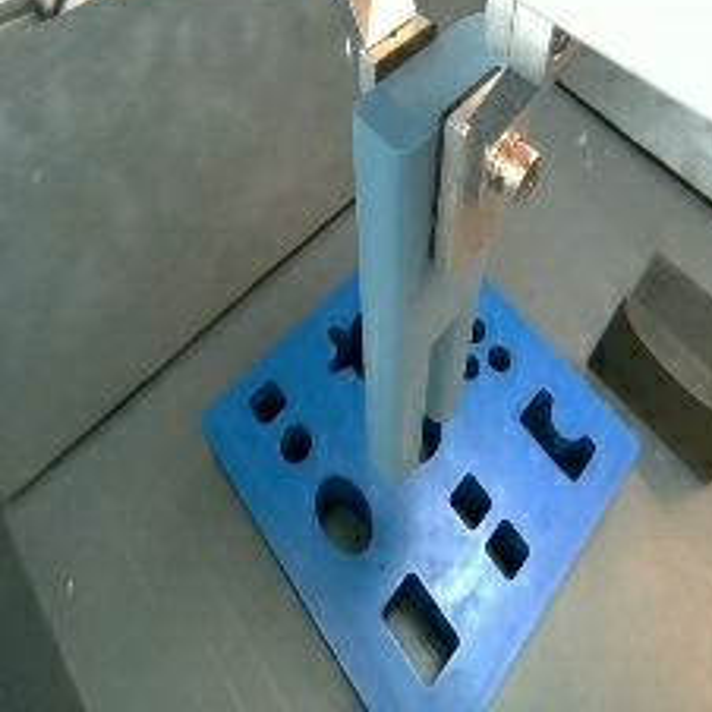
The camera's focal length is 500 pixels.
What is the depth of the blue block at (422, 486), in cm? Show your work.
Real size ≈ 23.0 cm
Endpoints: (300, 596), (563, 361)
Size in pixels = sqrt((563 - 300)^2 + (596 - 361)^2) = 353 px
Depth = focal length * real size / size in pixels = 500 * 23.0 / 353 = 32.6 cm
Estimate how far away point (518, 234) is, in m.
0.505
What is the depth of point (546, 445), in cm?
38.0
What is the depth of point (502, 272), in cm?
48.3
